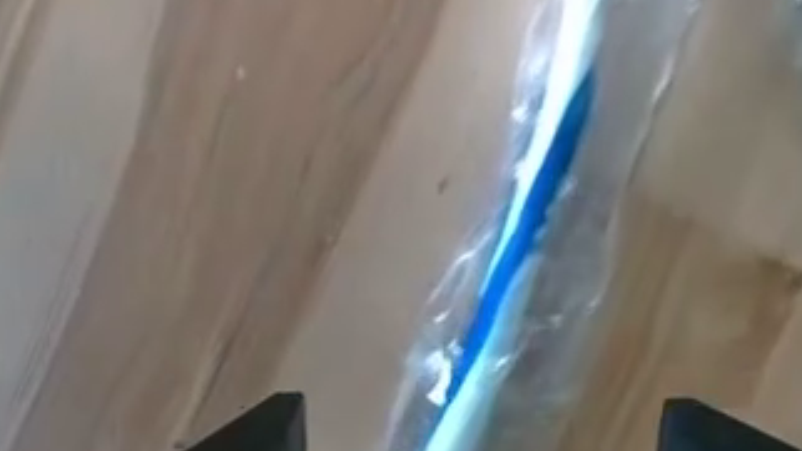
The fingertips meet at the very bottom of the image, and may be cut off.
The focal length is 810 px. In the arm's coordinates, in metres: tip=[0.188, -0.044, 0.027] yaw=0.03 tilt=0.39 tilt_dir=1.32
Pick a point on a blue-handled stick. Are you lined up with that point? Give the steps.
Blue-handled stick: pixel (496, 325)
Spot straight below the gripper: (447, 421)
Offset right in the picture ≈ 0.009 m
Offset up in the picture ≈ 0.017 m
Picture right, in the arm's axes = (cos(yaw), sin(yaw)) = (cos(0.03), sin(0.03)) = (1.000, 0.030)
Picture up, in the arm's axes = (-sin(yaw), cos(yaw)) = (-0.030, 1.000)
Move = offset right × picture right + offset up × picture up = 0.009 × (1.000, 0.030) + 0.017 × (-0.030, 1.000) = (0.008, 0.017) m
Target = tip + move = (0.188, -0.044) + (0.008, 0.017) = (0.196, -0.027) m
Length of the move = √(0.008² + 0.017²) = 0.019 m
Lined up (within 0.02 m)? 0.019 < 0.02, so yes
